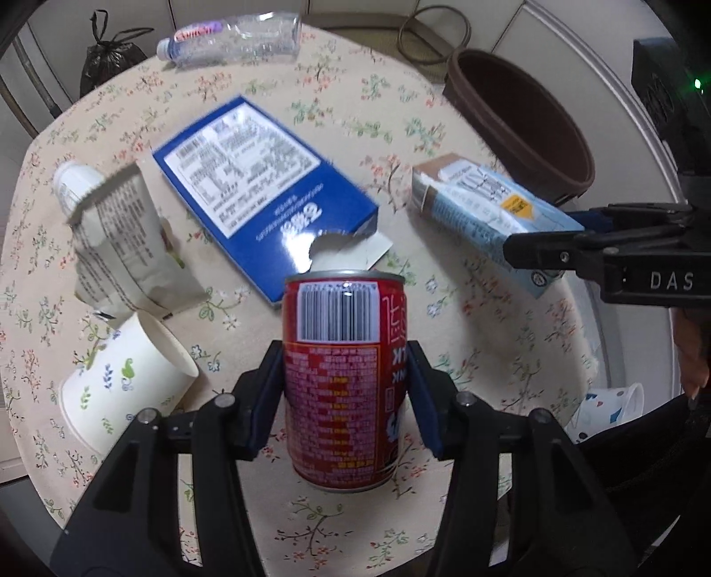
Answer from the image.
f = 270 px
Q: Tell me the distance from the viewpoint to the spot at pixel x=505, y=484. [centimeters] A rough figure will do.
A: 16 centimeters.
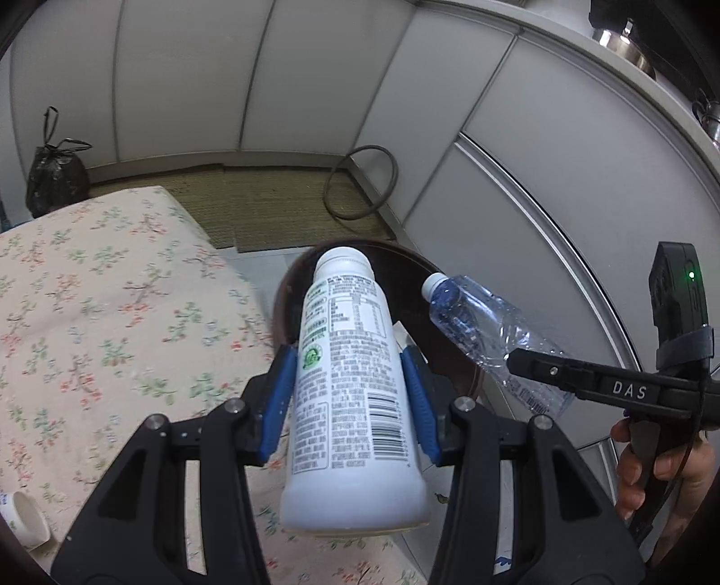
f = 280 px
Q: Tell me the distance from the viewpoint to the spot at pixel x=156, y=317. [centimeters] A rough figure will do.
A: 23 centimeters.
